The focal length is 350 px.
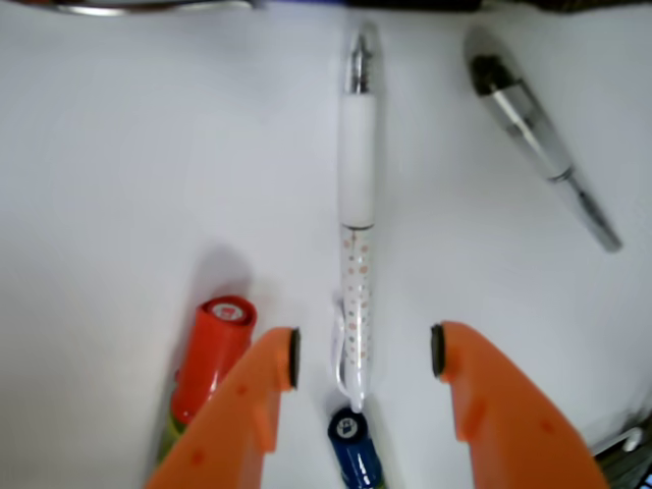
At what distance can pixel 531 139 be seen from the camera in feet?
0.385

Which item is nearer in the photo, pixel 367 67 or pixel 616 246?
pixel 367 67

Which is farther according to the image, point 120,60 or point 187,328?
point 187,328

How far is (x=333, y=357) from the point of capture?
13.4 cm

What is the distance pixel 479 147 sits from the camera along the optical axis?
121mm

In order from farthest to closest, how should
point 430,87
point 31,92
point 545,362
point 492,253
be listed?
point 545,362 > point 492,253 > point 430,87 > point 31,92

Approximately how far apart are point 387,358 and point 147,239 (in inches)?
4.10

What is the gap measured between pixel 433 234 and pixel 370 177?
0.139 ft

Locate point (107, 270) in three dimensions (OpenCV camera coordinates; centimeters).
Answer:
(-6.0, 0.5, 9.2)

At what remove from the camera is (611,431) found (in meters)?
0.309

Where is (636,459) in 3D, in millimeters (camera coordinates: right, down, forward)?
(299, 210, 339)

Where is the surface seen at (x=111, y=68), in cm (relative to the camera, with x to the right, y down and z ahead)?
(-4.9, -4.0, 7.6)

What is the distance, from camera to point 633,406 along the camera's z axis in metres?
0.305

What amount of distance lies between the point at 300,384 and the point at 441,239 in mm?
79

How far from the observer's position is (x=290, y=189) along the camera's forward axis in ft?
0.333

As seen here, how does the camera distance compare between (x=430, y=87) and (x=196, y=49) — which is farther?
(x=430, y=87)

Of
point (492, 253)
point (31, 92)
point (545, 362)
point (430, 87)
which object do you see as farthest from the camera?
point (545, 362)

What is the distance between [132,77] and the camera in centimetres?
7.8

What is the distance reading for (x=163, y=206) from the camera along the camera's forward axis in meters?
0.090

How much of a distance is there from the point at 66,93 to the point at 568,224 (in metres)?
0.185

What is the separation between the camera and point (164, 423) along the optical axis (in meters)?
0.118

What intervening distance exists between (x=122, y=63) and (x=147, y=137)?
1.6cm

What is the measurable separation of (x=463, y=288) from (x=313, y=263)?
71 millimetres
